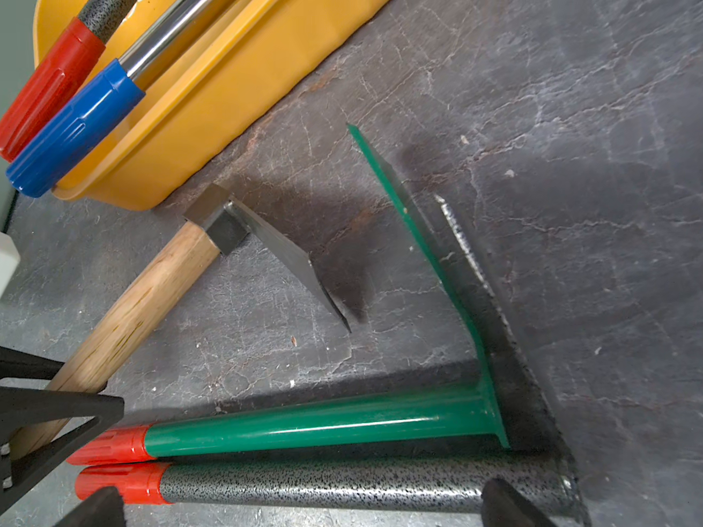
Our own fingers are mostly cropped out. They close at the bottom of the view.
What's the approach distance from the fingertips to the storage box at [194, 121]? ~7.8 inches
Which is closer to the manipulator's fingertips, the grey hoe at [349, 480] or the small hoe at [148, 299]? The grey hoe
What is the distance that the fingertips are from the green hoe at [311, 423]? ~3.8 inches
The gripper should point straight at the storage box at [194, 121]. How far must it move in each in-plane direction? Left by 2.8 inches and up by 3.4 inches
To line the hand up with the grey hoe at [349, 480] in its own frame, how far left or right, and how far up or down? Right by 0.9 inches and down by 2.2 inches
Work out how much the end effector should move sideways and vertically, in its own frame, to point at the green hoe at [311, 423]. Right by 0.2 inches and down by 1.9 inches
